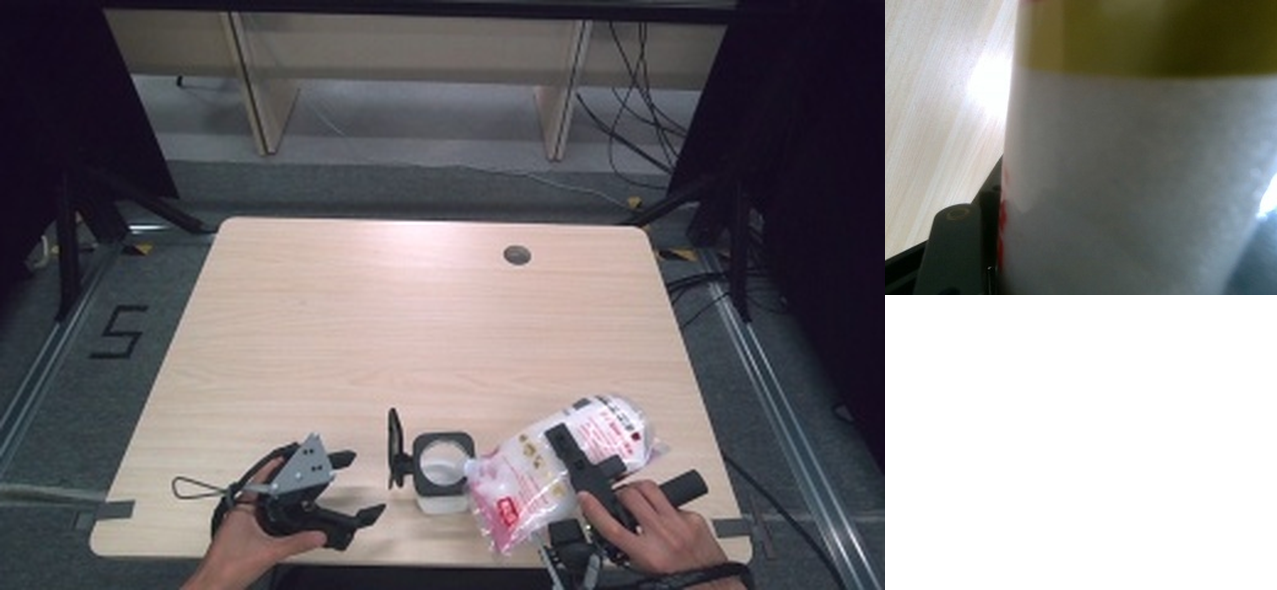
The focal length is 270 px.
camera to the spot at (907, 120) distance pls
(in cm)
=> Maybe 18.1 centimeters.
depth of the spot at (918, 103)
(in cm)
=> Roughly 18.5 centimeters.
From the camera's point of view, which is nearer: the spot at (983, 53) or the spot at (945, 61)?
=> The closer one is the spot at (945, 61).
